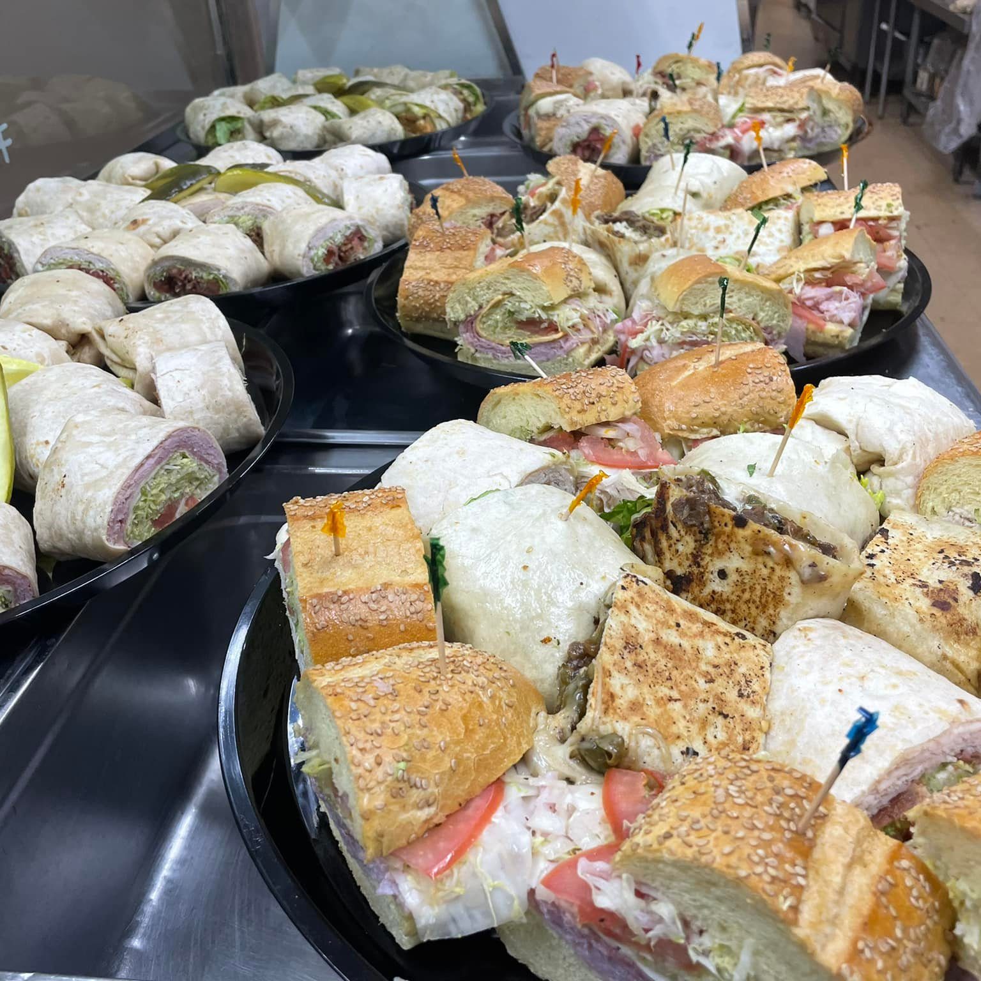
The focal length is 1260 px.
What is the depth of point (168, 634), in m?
0.675
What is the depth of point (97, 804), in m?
0.590
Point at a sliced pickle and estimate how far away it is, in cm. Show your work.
Pixel: (261, 177)
Edges: (218, 177), (333, 202)
Size in pixels = sqrt((333 - 218)**2 + (202 - 177)**2) = 118 px
Physical size ~ 10.5 cm
Distance from the camera = focal length * physical size / size in pixels = 1260 * 10.5 / 118 = 112.1 cm
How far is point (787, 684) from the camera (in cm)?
51.7
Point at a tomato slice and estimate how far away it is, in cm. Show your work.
Pixel: (452, 834)
Edges: (412, 867), (503, 790)
Size in pixels = sqrt((503 - 412)**2 + (867 - 790)**2) = 119 px
Physical size ~ 4.5 cm
Distance from the camera = focal length * physical size / size in pixels = 1260 * 4.5 / 119 = 47.6 cm
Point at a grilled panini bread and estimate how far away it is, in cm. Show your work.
Pixel: (744, 558)
Edges: (636, 519), (847, 594)
Size in pixels = sqrt((847 - 636)**2 + (594 - 519)**2) = 224 px
Physical size ~ 9.8 cm
Distance from the camera = focal length * physical size / size in pixels = 1260 * 9.8 / 224 = 55.1 cm
